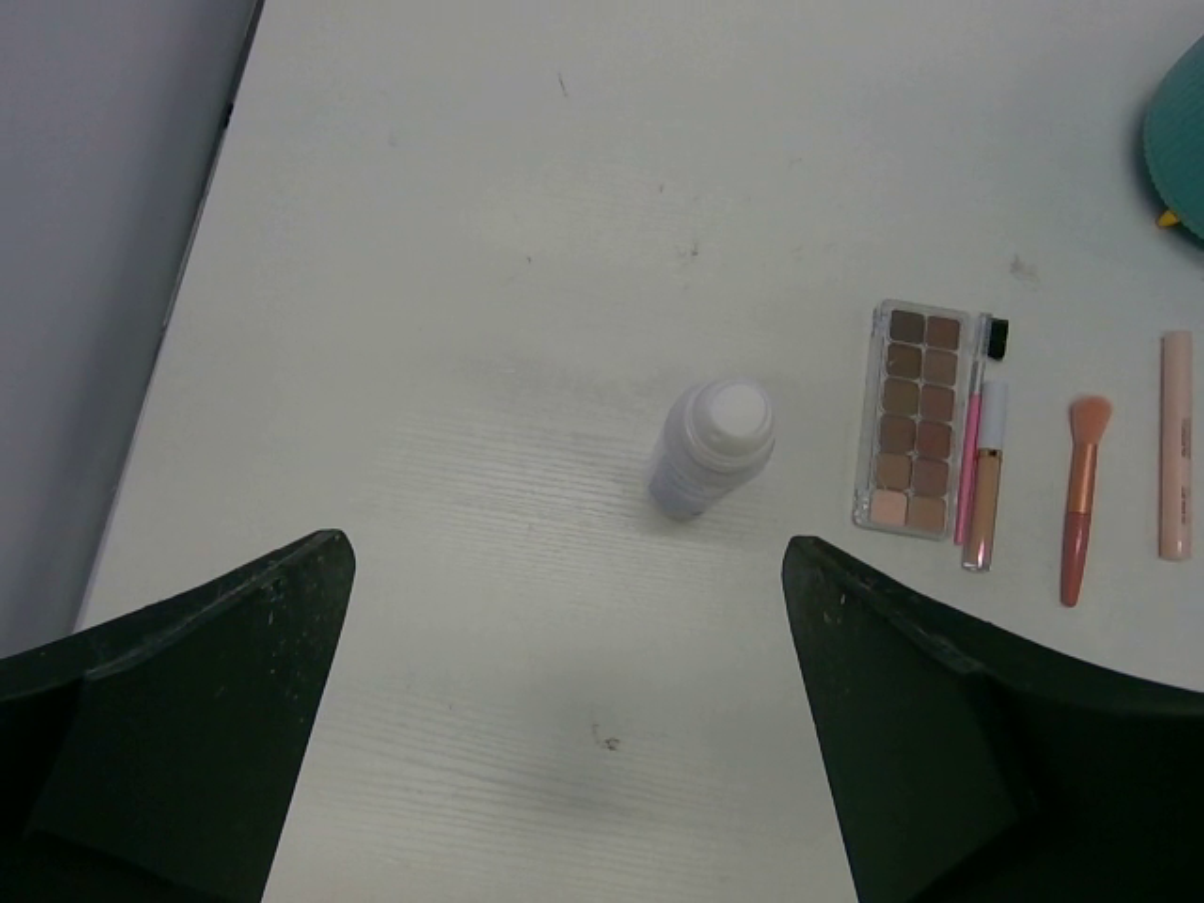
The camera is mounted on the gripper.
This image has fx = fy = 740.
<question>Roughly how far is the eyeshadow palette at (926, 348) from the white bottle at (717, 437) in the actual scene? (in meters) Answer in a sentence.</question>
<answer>The Euclidean distance from the eyeshadow palette at (926, 348) to the white bottle at (717, 437) measures 0.226 m.</answer>
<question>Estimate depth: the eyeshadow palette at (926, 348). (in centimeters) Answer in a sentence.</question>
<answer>From the viewpoint of this photo, the eyeshadow palette at (926, 348) is 41.3 cm away.</answer>
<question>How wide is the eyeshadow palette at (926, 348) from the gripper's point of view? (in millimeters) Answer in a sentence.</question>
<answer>The true width of the eyeshadow palette at (926, 348) is 54 mm.</answer>
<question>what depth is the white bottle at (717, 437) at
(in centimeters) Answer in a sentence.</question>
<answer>The white bottle at (717, 437) sits 25.1 cm from the camera.</answer>
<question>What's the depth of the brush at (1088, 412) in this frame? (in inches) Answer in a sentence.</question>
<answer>In this image, the depth of the brush at (1088, 412) is roughly 16.0 in.</answer>
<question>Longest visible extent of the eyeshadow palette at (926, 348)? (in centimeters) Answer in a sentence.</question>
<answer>The longest measurement of the eyeshadow palette at (926, 348) is around 13.2 cm.</answer>
